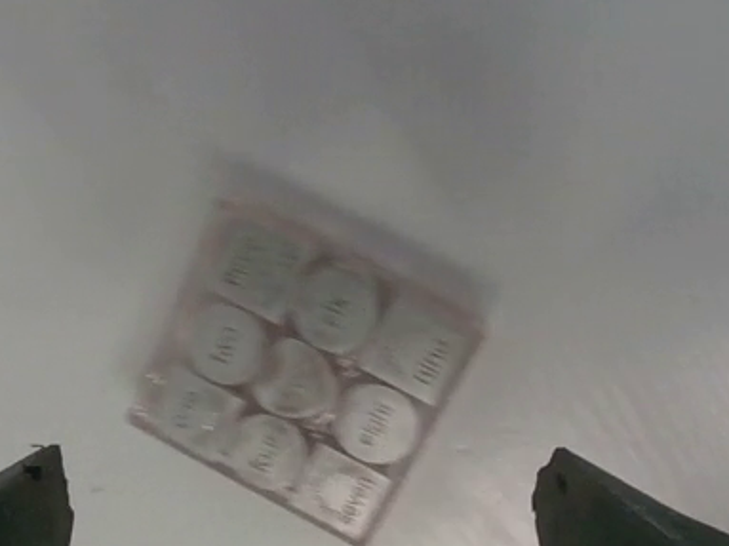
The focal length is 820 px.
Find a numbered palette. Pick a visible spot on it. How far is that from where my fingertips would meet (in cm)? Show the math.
Where the fingertips would meet: at (302, 463), depth ≈ 14.9 cm
Numbered palette: at (313, 354), depth ≈ 19.9 cm
Ahead = object depth − fingertip depth = 19.9 − 14.9 = 5.0 cm
Right of the fingertips ≈ 0.2 cm
Down from the fingertips ≈ -2.0 cm
Distance = √(ahead² + right² + down²) = √(5.0² + 0.2² + (-2.0)²) = 5.4 cm
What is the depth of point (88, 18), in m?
0.20
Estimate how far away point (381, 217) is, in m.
0.20
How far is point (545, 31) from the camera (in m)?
0.18
